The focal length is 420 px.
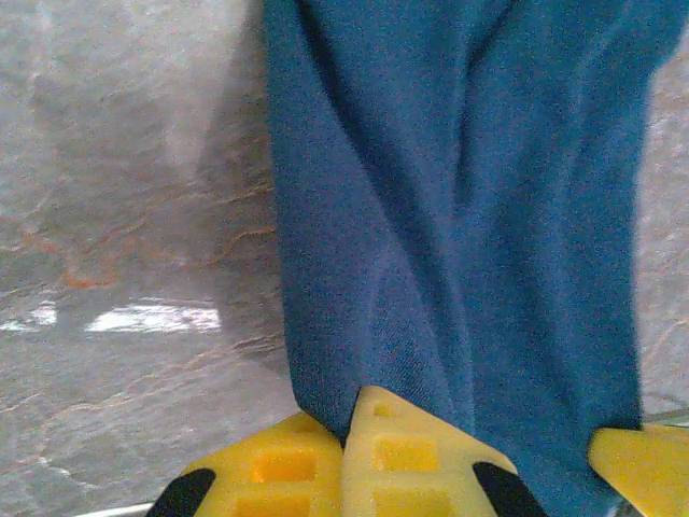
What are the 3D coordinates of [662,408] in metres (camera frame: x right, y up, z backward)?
(0.267, -0.123, -0.346)

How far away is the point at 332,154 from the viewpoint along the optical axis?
12.9cm

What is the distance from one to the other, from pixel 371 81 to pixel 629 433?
0.16 meters

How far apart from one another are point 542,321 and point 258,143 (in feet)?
0.45

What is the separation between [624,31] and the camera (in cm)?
19.8

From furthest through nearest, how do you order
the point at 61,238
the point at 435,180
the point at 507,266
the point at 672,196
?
the point at 672,196
the point at 507,266
the point at 435,180
the point at 61,238

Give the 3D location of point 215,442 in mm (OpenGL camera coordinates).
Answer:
(-48, -71, -164)

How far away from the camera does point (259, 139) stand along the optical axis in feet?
0.46

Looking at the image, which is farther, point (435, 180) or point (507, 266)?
point (507, 266)

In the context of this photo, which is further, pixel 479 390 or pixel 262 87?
pixel 479 390

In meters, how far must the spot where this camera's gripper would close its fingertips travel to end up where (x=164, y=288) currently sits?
0.08

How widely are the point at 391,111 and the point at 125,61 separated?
7.9cm

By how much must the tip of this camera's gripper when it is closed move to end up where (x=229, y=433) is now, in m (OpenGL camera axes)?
(-0.044, -0.034, -0.072)

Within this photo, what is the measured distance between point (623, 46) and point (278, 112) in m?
0.18

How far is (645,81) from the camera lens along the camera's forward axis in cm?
21.3

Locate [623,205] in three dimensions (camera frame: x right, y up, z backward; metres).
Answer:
(0.146, 0.028, -0.215)

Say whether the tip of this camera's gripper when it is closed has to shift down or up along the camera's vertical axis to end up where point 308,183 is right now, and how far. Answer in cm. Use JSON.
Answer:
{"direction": "up", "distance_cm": 5.7}

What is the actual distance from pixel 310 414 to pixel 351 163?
0.08 metres

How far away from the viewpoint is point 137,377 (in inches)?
5.64

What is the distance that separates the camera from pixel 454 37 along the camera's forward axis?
14.7 centimetres

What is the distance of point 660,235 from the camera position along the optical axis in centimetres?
27.2

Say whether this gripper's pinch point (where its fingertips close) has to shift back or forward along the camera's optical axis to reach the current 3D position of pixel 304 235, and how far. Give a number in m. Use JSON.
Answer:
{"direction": "forward", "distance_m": 0.032}

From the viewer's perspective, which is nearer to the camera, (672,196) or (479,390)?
(479,390)

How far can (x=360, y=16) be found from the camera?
13.4 centimetres

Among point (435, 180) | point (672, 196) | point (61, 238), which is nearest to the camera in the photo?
point (61, 238)

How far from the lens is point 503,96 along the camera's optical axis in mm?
164

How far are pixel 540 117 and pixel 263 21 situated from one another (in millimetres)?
118
